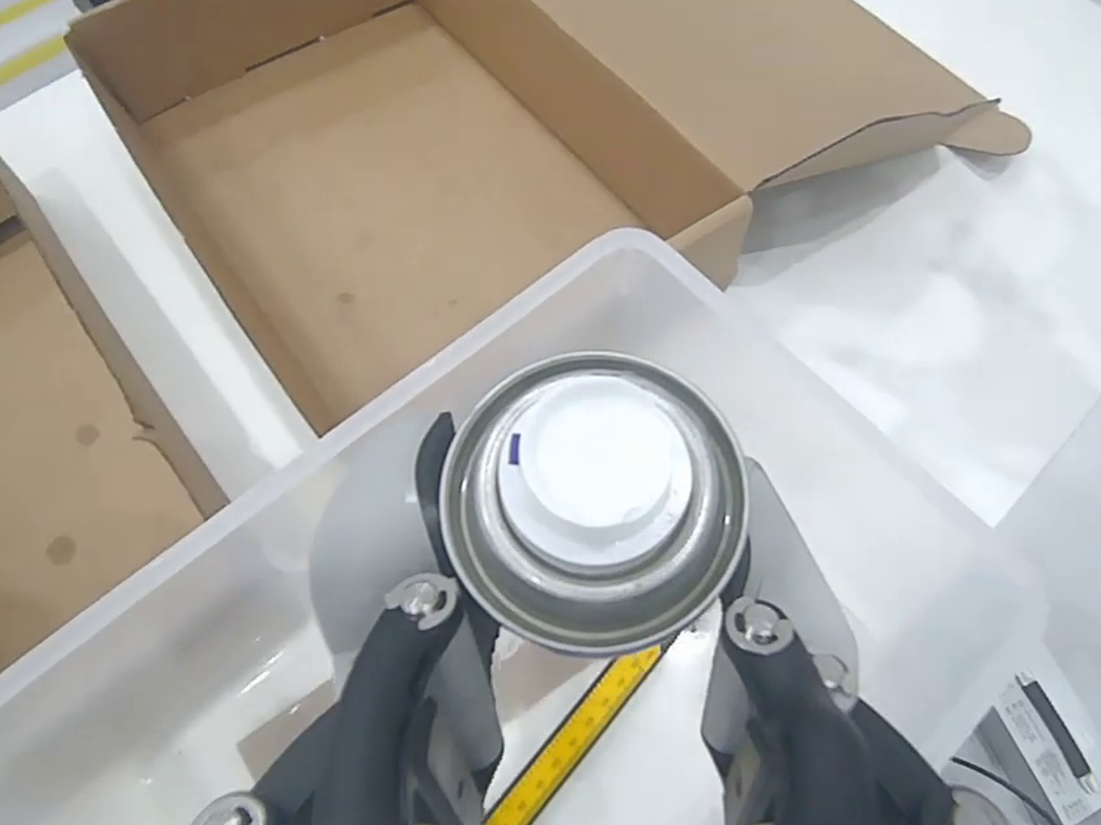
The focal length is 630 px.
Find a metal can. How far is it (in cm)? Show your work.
Position in the image: (596, 487)
Edges: (440, 504), (747, 504)
Size in pixels = 747 − 440 = 307 px
Real size ≈ 4.9 cm
Distance from the camera = focal length × real size / size in pixels = 630 × 4.9 / 307 = 10.1 cm
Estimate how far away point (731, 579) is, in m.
0.105
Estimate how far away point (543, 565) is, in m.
0.094
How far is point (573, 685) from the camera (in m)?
0.264
